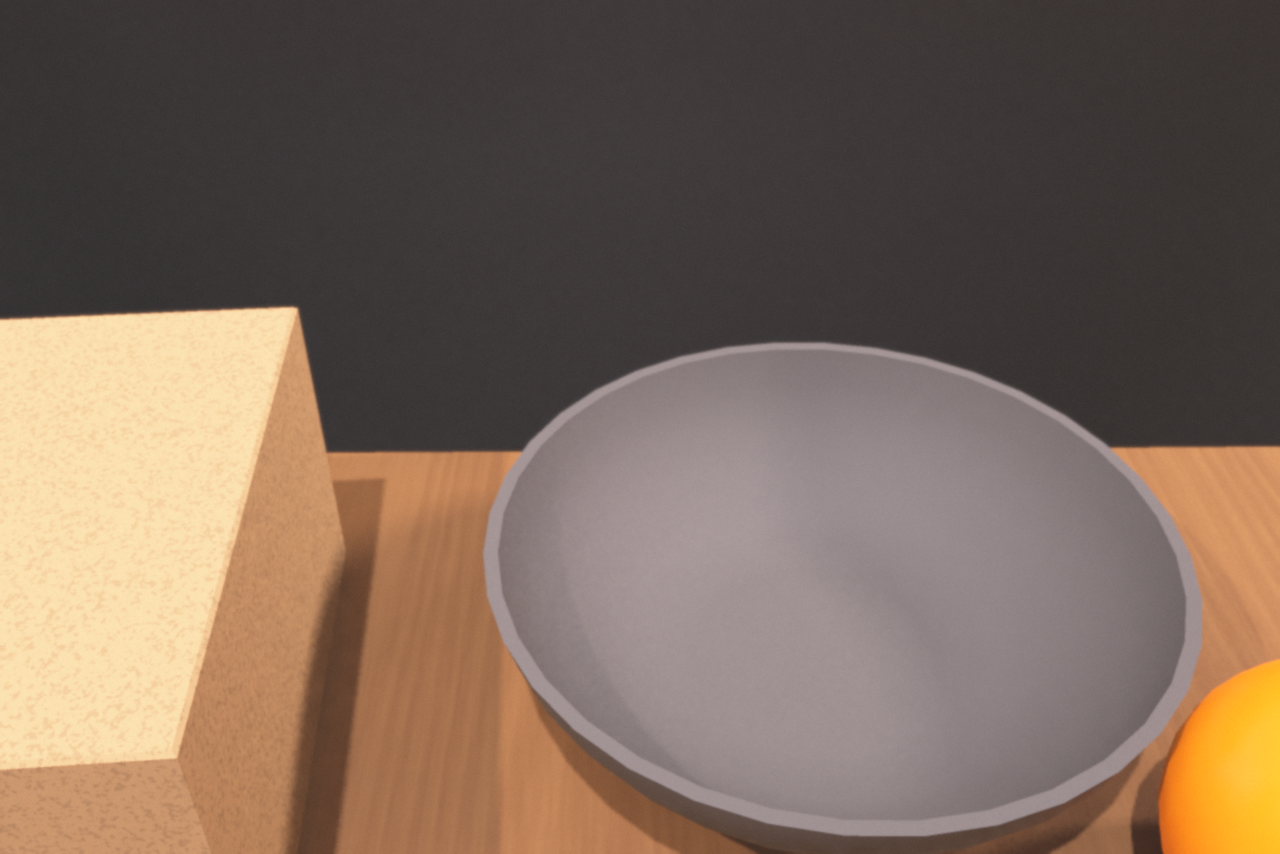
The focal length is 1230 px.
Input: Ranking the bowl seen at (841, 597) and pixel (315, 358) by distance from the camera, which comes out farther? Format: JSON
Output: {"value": "pixel (315, 358)"}
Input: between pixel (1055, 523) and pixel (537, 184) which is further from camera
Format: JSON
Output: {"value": "pixel (537, 184)"}
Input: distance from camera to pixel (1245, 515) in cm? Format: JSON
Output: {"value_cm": 32.6}
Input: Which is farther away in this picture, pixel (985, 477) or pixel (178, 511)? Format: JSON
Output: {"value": "pixel (985, 477)"}
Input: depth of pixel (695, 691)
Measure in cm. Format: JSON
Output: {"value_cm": 27.3}
